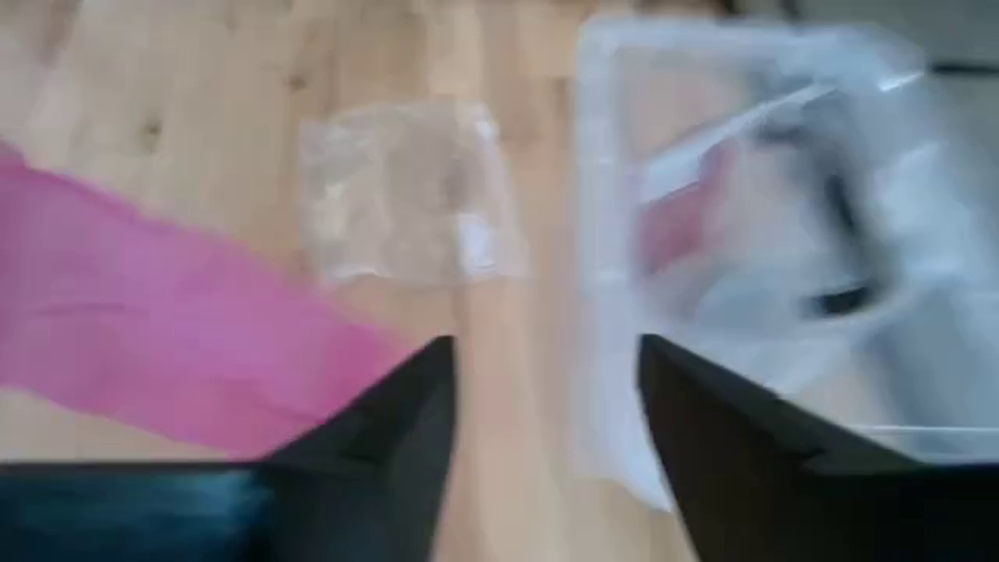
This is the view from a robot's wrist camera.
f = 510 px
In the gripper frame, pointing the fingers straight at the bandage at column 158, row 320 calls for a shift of 9.1 inches to the left and 3.3 inches down.
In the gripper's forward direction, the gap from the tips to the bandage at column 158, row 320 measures 7.8 inches.
